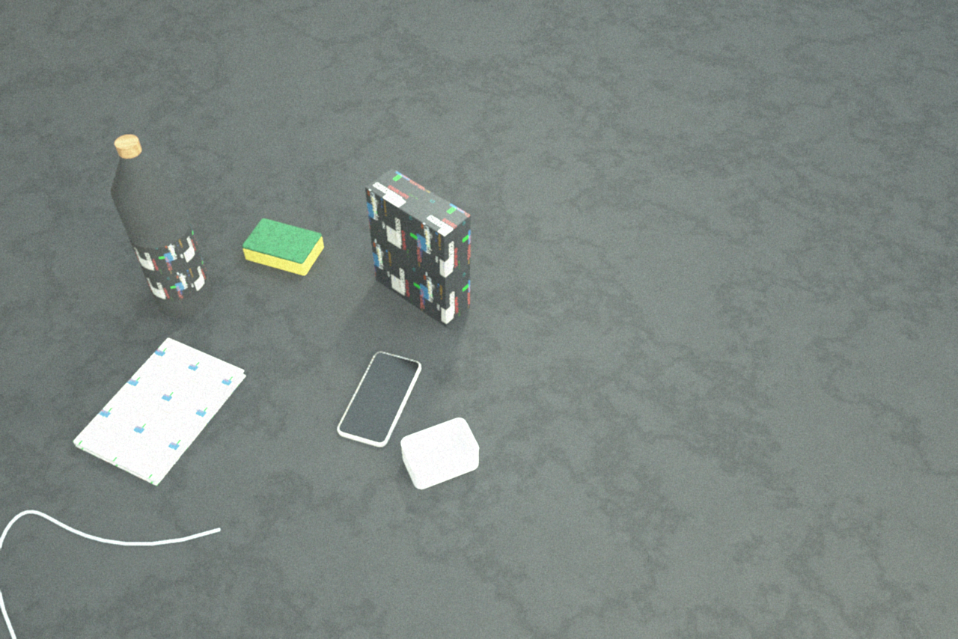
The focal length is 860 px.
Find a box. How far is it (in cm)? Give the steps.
Location: (420, 246)
Edge pixels: (367, 211), (470, 279)
Size in the image = sqrt((470 - 367)**2 + (279 - 211)**2) = 123 px
Physical size ~ 18.4 cm
Distance = focal length * physical size / size in the image = 860 * 18.4 / 123 = 128.7 cm
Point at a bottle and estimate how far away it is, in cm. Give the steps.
Location: (159, 231)
Edge pixels: (128, 235), (186, 215)
Size in the image = sqrt((186 - 128)**2 + (235 - 215)**2) = 61 px
Physical size ~ 8.5 cm
Distance = focal length * physical size / size in the image = 860 * 8.5 / 61 = 119.8 cm
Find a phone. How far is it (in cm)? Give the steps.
Location: (379, 399)
Edge pixels: (357, 388), (402, 409)
Size in the image = sqrt((402 - 357)**2 + (409 - 388)**2) = 50 px
Physical size ~ 7.5 cm
Distance = focal length * physical size / size in the image = 860 * 7.5 / 50 = 129.0 cm
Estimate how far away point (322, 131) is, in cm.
165.3
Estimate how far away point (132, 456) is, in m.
1.17
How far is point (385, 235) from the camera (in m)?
1.30
